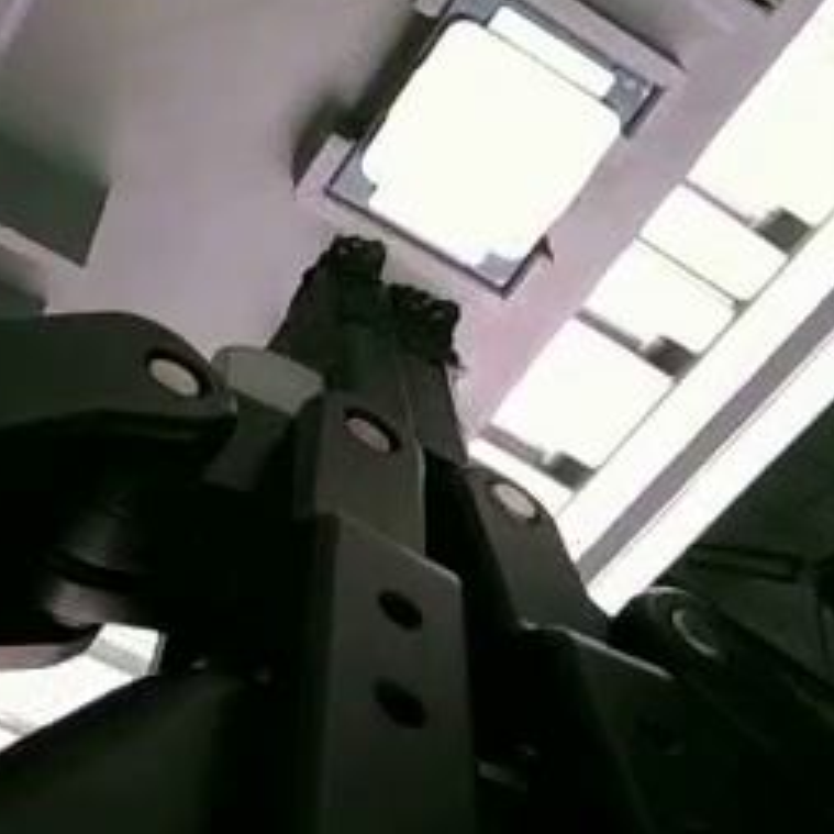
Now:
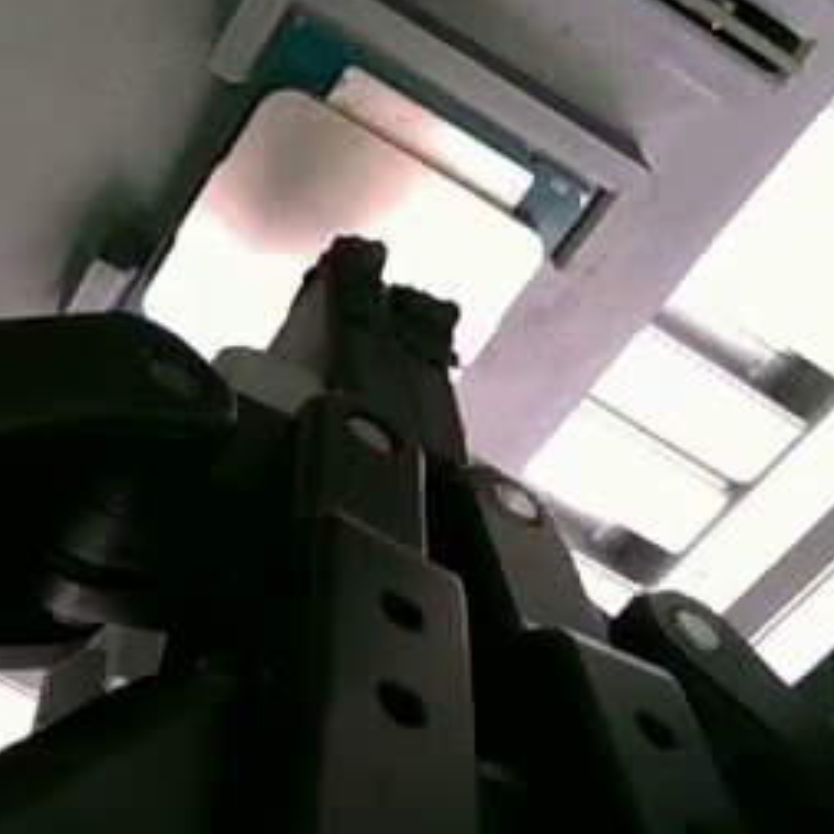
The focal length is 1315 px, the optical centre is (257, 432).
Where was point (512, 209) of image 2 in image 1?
[601, 98]
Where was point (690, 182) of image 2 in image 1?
[711, 83]
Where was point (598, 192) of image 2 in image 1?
[654, 88]
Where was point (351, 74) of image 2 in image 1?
[503, 11]
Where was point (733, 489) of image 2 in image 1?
[737, 306]
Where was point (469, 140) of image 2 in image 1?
[576, 54]
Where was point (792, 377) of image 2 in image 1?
[779, 225]
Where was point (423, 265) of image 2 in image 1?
[543, 135]
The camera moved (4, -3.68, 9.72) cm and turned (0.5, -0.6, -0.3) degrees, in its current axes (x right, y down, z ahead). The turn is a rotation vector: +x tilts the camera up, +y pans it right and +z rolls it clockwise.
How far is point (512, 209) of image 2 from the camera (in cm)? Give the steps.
Same point in image 1: (601, 98)
Lens distortion: small
Without the rotation = (601, 98) rotated by (-0.5, 0.6, 0.3) degrees = (617, 111)
Shift in x = 617 - 512 = 105 px
Pixels from centre = 617 - 257 = 360 px
Depth = (focal length × move right - pixels from centre × move ahead) / shift = (1315 × 4 - 360 × 9.72) / 105 = (5260 - 3499.2) / 105 = 1760.8 / 105 = 16.8 cm
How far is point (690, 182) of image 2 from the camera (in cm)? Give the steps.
Same point in image 1: (711, 83)
Lens distortion: small
Without the rotation = (711, 83) rotated by (-0.5, 0.6, 0.3) degrees = (727, 96)
Shift in y = 96 - 182 = -86 px
Pixels from centre = 96 - 432 = -336 px
Depth = (focal length × move down - pixels from centre × move ahead) / shift = (1315 × (-3.68) - (-336) × 9.72) / (-86) = (-4839.2 - (-3265.92)) / (-86) = -1573.28 / (-86) = 18.3 cm
